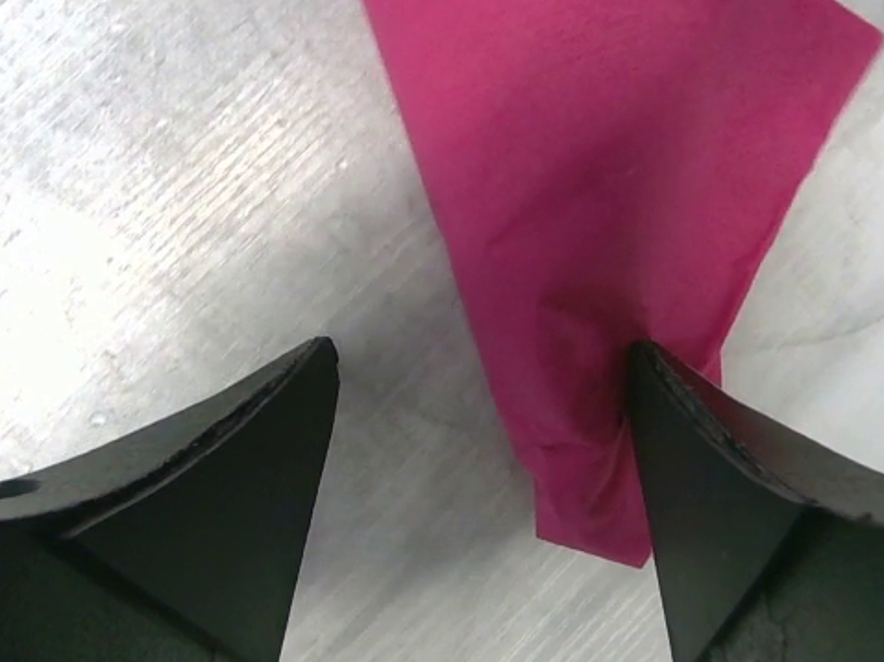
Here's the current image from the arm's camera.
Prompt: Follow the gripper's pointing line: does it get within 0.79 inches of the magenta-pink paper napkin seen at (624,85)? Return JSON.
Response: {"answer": false}

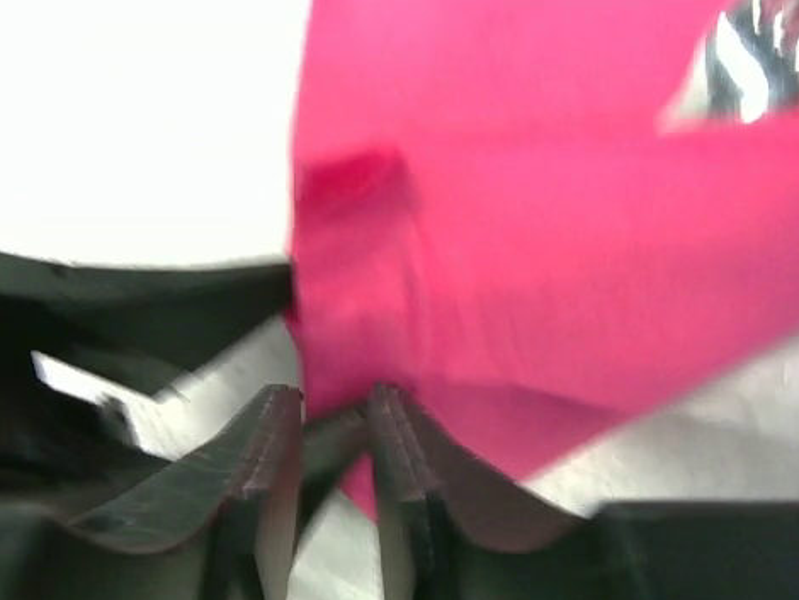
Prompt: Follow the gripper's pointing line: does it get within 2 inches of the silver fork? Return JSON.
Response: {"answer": false}

